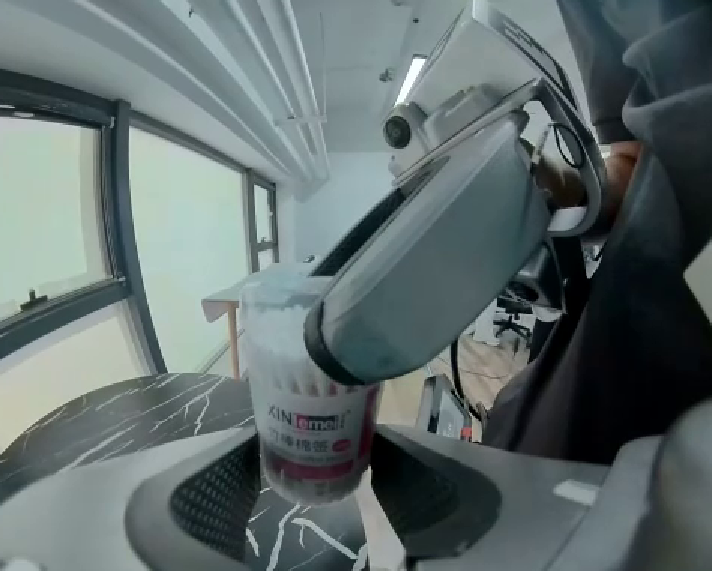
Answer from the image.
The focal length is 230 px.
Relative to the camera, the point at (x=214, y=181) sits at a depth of 1.636 m.
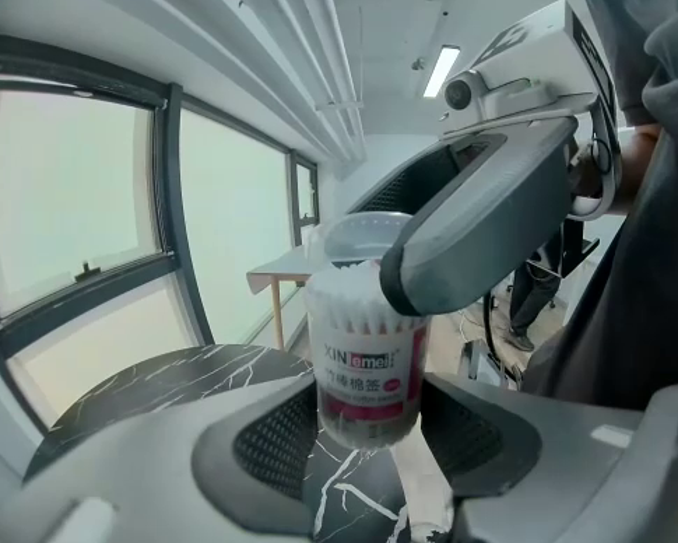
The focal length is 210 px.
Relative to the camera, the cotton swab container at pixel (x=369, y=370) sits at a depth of 0.068 m.
